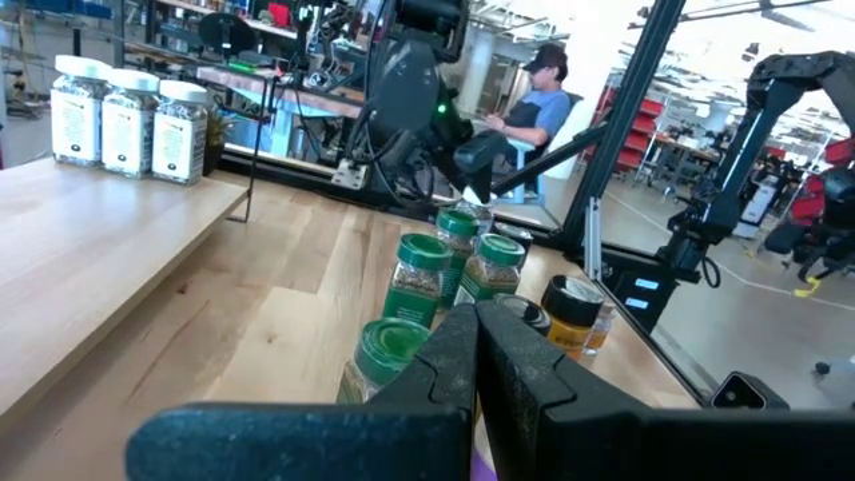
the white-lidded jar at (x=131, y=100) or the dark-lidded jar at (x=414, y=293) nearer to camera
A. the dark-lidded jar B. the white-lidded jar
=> A
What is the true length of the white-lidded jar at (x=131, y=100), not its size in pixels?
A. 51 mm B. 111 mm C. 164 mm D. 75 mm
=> B
